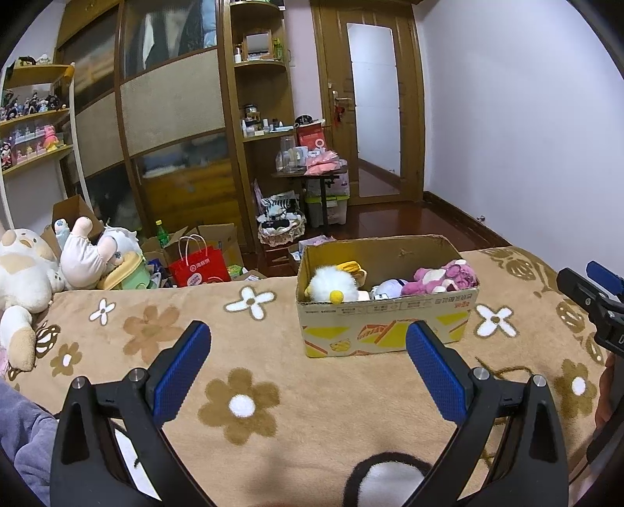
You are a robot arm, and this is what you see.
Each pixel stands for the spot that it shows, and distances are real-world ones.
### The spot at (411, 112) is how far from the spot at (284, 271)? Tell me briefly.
1.71 m or so.

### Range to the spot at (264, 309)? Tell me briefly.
I'd say 0.42 m.

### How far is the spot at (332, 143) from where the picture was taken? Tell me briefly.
That's 1.76 m.

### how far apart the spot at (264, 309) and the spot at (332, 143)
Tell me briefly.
About 1.68 m, straight-line.

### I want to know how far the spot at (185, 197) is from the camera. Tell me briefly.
Its depth is about 1.32 m.

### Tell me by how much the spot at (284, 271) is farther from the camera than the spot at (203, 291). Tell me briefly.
The spot at (284, 271) is 0.79 m farther back.

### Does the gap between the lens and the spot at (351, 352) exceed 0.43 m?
nope

